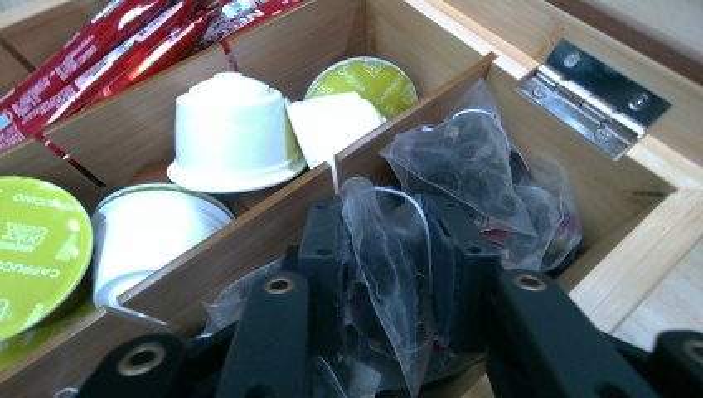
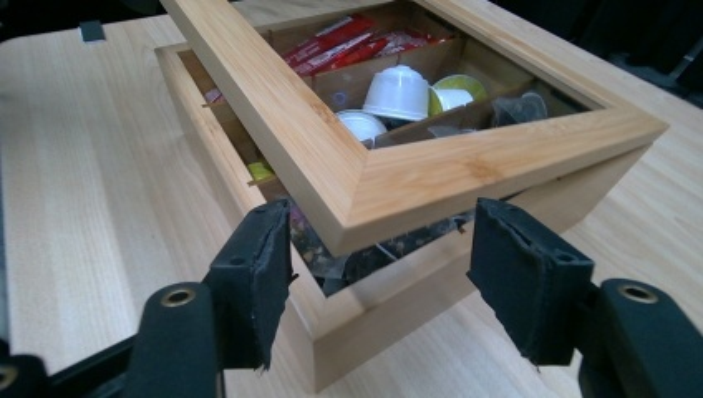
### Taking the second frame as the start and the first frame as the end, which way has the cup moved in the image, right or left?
Left

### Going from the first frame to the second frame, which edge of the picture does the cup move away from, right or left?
Left

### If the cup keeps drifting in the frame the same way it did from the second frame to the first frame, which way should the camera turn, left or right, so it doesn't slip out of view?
Left

